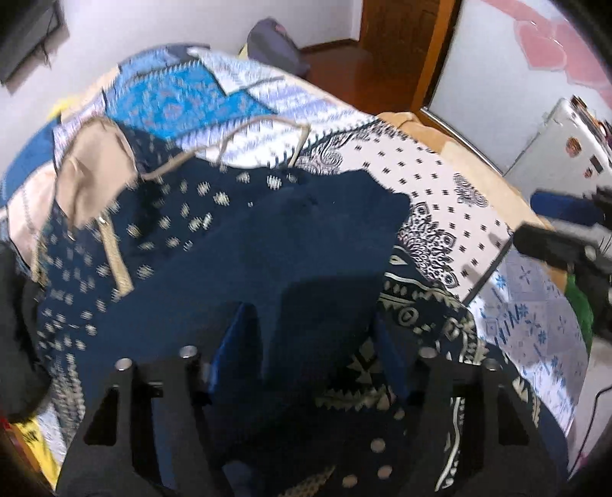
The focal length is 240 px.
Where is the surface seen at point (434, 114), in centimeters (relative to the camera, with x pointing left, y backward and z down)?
(-60.6, -86.7, -62.7)

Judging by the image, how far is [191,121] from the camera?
0.273 m

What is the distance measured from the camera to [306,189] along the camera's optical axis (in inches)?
6.80

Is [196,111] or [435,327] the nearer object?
[435,327]

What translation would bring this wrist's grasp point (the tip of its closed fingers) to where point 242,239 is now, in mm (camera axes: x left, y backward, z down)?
(42, -18, -40)

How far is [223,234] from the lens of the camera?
0.152 metres

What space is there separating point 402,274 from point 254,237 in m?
0.096

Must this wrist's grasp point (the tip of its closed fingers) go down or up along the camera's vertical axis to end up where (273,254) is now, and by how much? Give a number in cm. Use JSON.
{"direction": "up", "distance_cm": 3.0}

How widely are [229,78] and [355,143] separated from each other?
29.2cm

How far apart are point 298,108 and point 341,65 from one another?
143.7 centimetres

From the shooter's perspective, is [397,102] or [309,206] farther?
[397,102]

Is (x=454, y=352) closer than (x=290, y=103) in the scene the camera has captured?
Yes

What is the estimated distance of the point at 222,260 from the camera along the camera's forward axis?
0.141 meters

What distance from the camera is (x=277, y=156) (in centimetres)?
22.6

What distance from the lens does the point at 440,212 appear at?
0.189m

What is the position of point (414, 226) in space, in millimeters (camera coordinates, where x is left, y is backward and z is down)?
(-93, -188, -17)

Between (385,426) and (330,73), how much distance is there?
1621 millimetres

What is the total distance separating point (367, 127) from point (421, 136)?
0.222ft

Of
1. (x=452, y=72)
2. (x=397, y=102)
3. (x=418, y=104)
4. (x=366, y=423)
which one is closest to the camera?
(x=366, y=423)

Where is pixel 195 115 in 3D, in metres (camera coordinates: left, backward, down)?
(0.169, -0.287, -0.199)

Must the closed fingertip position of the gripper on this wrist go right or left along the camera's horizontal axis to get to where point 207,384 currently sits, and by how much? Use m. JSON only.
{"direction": "left", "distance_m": 0.032}

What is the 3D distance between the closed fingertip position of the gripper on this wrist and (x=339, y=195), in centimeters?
8.2

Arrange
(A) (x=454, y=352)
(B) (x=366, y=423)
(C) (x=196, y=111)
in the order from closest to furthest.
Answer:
(B) (x=366, y=423)
(A) (x=454, y=352)
(C) (x=196, y=111)

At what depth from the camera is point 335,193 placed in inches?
6.51

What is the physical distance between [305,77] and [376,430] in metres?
1.491

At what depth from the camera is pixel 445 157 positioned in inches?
8.44

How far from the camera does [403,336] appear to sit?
3.34 inches
